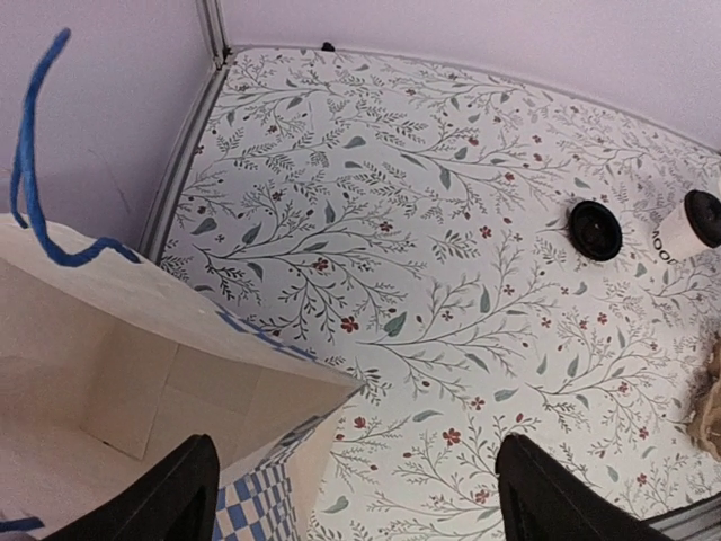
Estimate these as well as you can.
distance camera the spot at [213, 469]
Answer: approximately 94 millimetres
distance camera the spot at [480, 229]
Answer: approximately 466 millimetres
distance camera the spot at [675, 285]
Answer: approximately 461 millimetres
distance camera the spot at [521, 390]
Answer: approximately 390 millimetres
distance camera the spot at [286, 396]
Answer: approximately 366 millimetres
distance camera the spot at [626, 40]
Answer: approximately 481 millimetres
